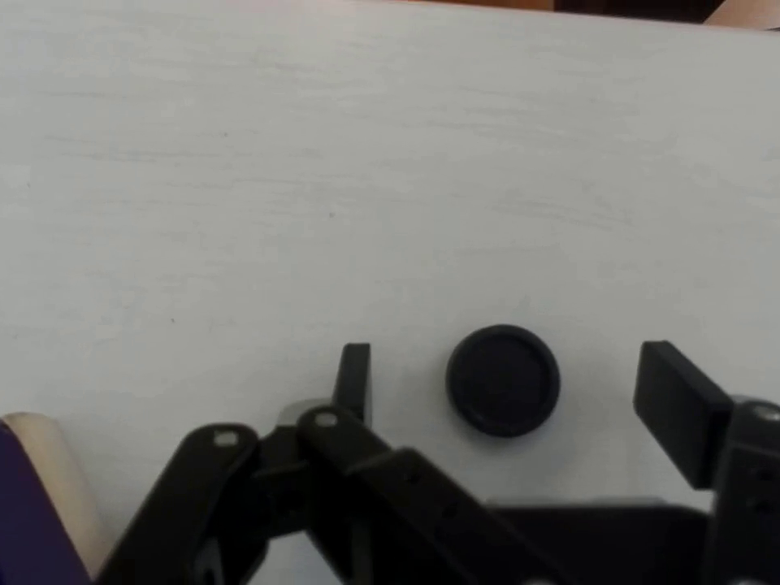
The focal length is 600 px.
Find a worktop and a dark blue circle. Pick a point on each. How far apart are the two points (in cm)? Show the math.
Worktop: pixel (200, 204), depth: about 17.2 cm
Dark blue circle: pixel (504, 380), depth: about 16.6 cm
Offset in the image plane: about 10.0 cm
Depth offset = 17.2 - 16.6 = 0.6 cm
Total distance = sqrt(offset in the image plane^2 + depth offset^2) = sqrt(10.0^2 + 0.6^2) = 10.0 cm
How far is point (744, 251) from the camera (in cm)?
18.5
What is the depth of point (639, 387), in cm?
16.2
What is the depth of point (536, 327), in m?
0.176
